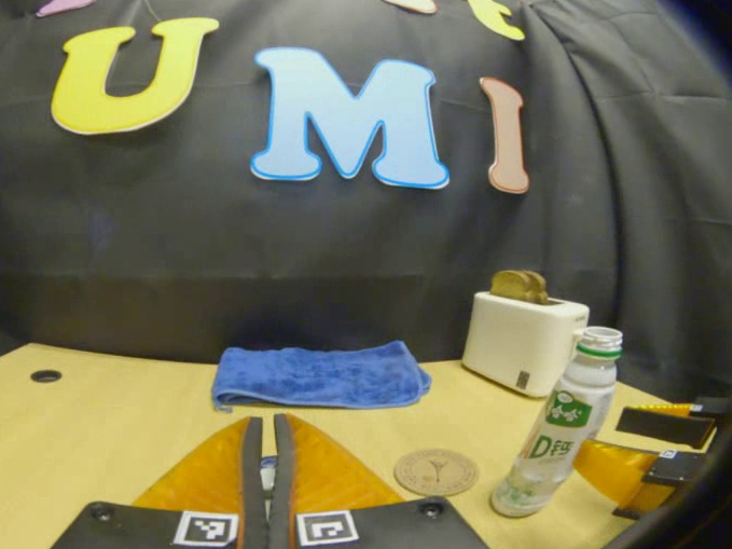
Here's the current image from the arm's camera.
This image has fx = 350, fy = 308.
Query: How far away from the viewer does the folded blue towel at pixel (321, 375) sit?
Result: 21.0 inches
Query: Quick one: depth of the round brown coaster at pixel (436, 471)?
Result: 13.0 inches
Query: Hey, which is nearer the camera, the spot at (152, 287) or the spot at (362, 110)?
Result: The spot at (152, 287)
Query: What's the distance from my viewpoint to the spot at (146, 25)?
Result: 17.8 inches
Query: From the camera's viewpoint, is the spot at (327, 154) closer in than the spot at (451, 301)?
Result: Yes
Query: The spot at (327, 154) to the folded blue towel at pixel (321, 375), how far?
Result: 17.7 inches
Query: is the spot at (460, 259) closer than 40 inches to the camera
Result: Yes
